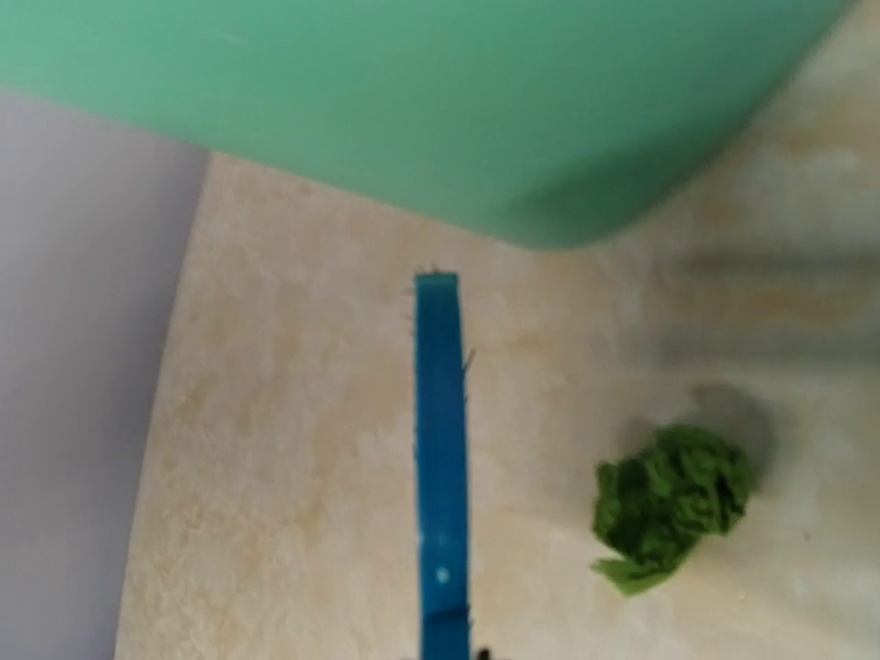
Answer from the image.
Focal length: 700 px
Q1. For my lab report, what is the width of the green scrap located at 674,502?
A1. 3.2 cm

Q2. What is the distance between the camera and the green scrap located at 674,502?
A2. 18.1 cm

